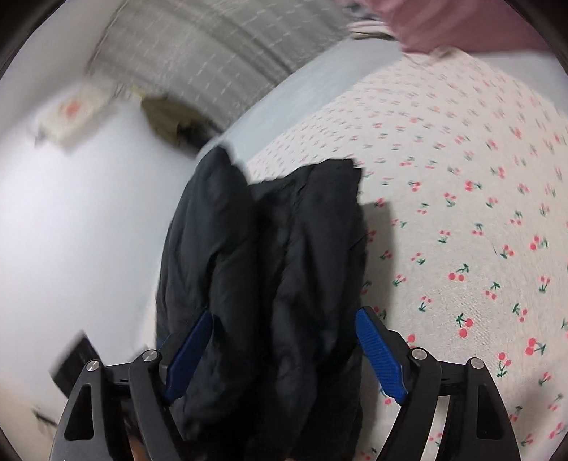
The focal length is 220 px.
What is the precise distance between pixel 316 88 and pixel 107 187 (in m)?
1.657

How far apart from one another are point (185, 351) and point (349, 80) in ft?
1.964

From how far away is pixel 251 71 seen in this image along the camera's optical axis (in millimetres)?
1740

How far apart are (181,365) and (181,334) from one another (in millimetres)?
17

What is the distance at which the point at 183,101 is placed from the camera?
1.944m

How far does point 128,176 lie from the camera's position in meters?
1.528

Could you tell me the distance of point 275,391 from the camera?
97 mm

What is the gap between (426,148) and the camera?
204mm

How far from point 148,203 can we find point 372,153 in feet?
5.970

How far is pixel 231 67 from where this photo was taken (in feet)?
5.609

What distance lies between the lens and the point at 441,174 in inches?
6.95

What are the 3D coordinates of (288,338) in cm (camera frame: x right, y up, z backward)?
(0.2, -5.7, -10.8)

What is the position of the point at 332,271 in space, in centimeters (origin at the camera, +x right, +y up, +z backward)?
(2.9, -2.4, -12.9)

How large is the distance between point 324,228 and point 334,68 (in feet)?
2.323

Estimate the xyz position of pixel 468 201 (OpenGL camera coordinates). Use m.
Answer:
(0.157, 0.029, -0.142)

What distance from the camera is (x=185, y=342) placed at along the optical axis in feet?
0.254

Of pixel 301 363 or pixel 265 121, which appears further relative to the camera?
pixel 265 121

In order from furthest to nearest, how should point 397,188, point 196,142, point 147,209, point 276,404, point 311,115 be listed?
point 196,142
point 147,209
point 311,115
point 397,188
point 276,404

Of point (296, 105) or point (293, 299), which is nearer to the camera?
point (293, 299)

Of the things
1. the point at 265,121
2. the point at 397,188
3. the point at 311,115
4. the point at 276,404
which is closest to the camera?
the point at 276,404

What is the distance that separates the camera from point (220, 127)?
7.145 ft

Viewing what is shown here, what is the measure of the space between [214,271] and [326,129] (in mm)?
361

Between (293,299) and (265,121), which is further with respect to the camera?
(265,121)
